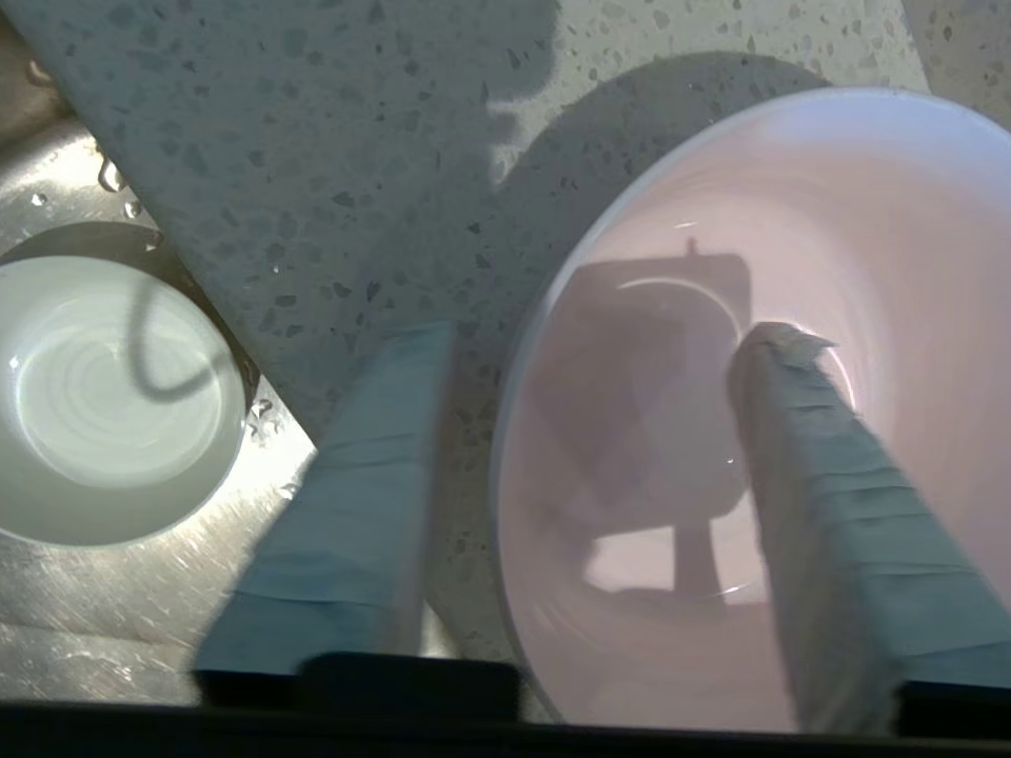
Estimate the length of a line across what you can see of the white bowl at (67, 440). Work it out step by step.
True size ~ 12.6 cm
Opposite edges: (54, 543), (90, 259)
Size in pixels = sqrt((90 - 54)**2 + (543 - 259)**2) = 286 px
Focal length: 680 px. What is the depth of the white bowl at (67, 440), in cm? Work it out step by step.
Distance = focal length * true size / size in pixels = 680 * 12.6 / 286 = 30.0 cm
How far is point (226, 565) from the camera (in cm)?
32.9
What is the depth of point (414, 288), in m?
0.14
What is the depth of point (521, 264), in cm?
14.4
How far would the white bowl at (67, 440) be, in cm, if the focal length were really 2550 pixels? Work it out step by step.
Distance = focal length * true size / size in pixels = 2550 * 12.6 / 286 = 112.3 cm
